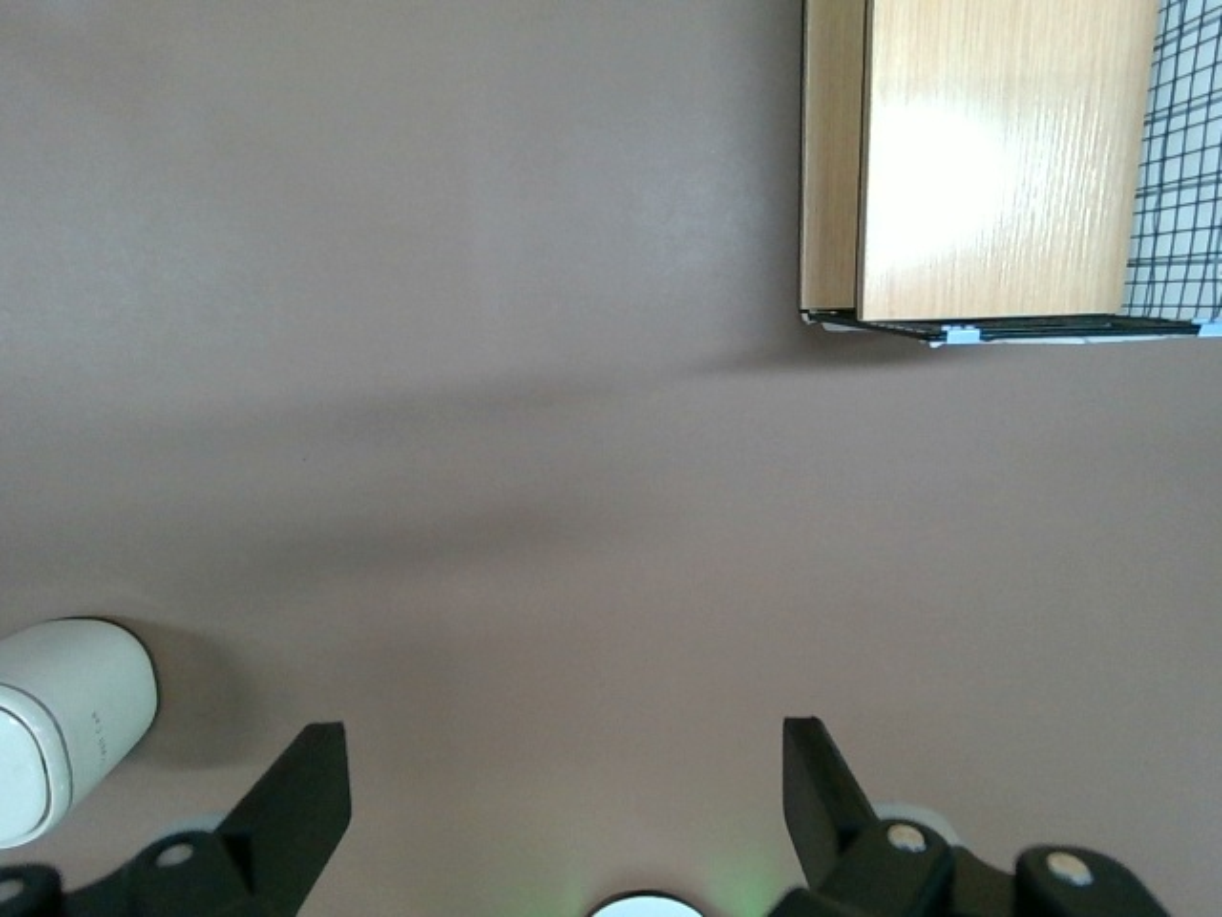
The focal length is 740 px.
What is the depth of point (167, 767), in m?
0.671
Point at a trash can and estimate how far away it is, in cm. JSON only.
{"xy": [67, 736], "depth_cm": 53.7}
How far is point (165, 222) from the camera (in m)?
0.565
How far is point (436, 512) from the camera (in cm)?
61.8
